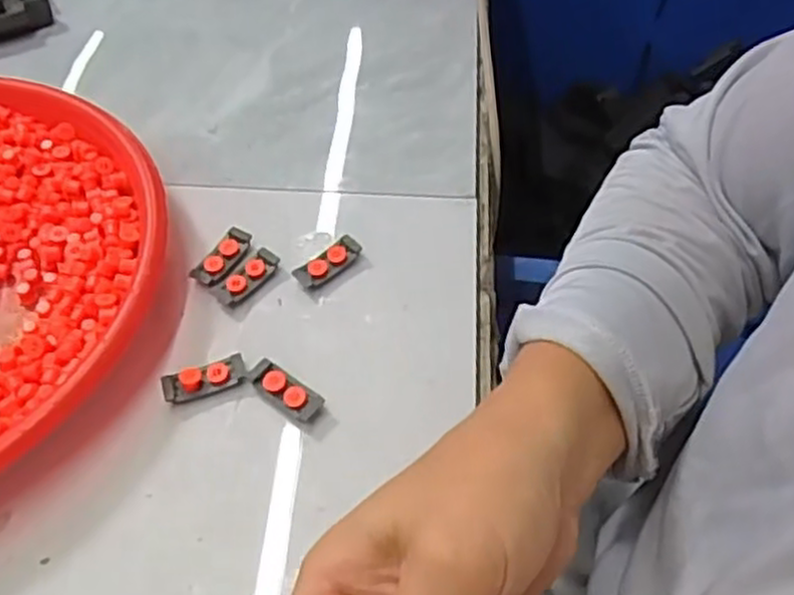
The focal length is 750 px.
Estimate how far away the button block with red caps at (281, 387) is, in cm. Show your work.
Edges: (252, 369), (318, 416)
Physical size ≈ 3.5 cm
Size in pixels = √((318 − 252)² + (416 − 369)²) = 81 px
Depth = focal length × physical size / size in pixels = 750 × 3.5 / 81 = 32.4 cm
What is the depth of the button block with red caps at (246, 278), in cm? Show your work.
Edges: (219, 303), (274, 254)
Physical size ≈ 3.5 cm
Size in pixels = √((274 − 219)² + (303 − 254)²) = 74 px
Depth = focal length × physical size / size in pixels = 750 × 3.5 / 74 = 35.5 cm
